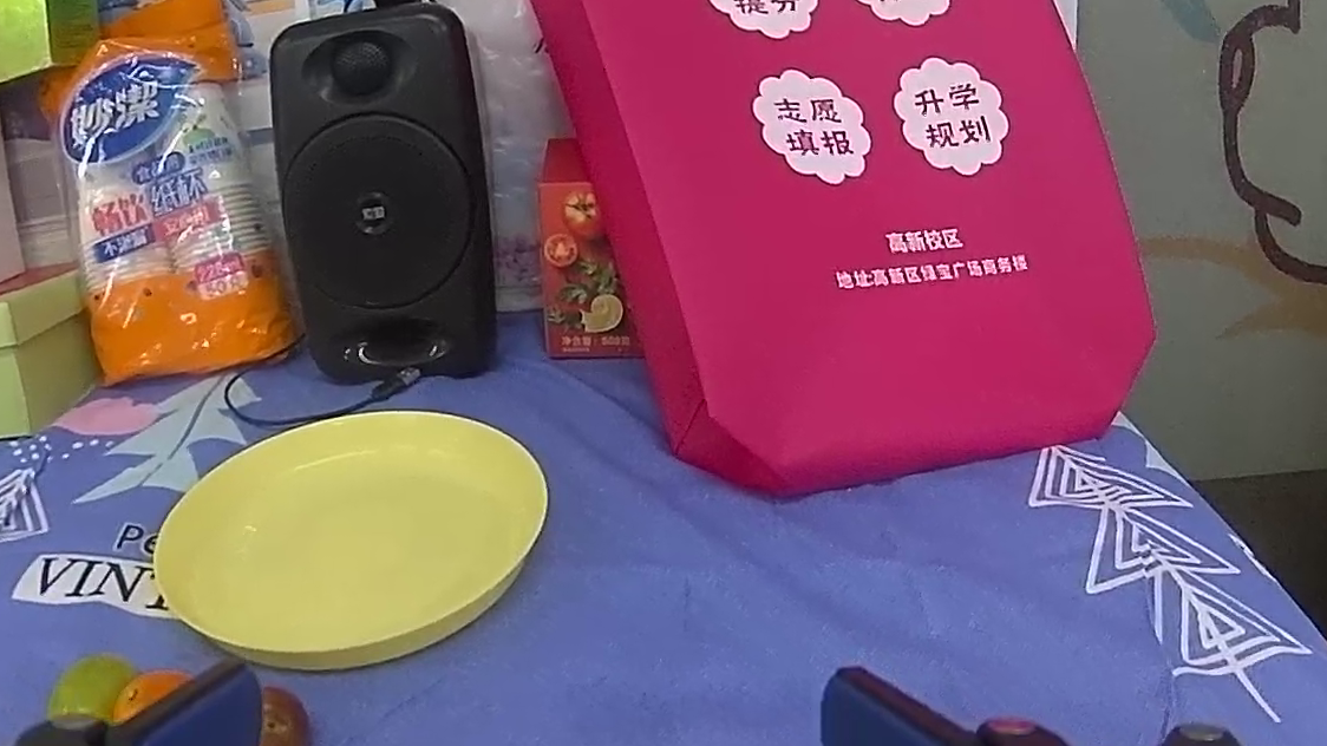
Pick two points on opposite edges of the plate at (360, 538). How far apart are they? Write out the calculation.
Physical span ≈ 18.4 cm
Edges: (157, 579), (546, 504)
Span in the image = √((546 - 157)² + (579 - 504)²) = 396 px
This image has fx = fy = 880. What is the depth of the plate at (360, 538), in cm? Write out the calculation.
Distance from the camera = focal length × physical span / span in the image = 880 × 18.4 / 396 = 40.9 cm
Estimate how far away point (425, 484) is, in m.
0.452
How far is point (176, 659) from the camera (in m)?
0.345
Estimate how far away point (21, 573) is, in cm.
39.6
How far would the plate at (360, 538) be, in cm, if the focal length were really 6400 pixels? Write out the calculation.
Distance from the camera = focal length × physical span / span in the image = 6400 × 18.4 / 396 = 297.4 cm
